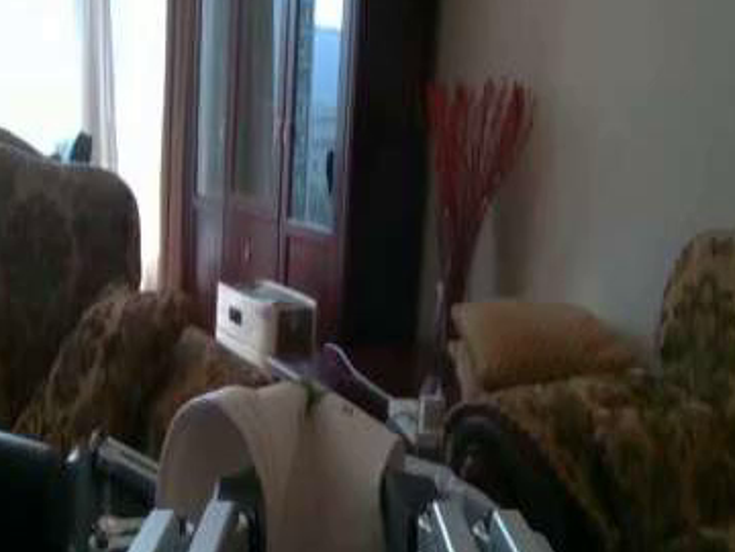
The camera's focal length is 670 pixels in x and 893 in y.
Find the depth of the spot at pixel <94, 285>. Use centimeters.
Somewhere near 171.6 centimeters.
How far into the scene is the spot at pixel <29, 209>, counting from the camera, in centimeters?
Roughly 162.6 centimeters from the viewpoint.
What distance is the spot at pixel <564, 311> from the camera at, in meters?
I'd say 2.037 meters.
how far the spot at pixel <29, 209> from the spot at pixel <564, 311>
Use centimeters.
~151.6 centimeters
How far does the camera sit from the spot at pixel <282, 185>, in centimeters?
That's 292.2 centimeters.
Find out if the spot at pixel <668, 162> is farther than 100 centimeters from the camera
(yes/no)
yes
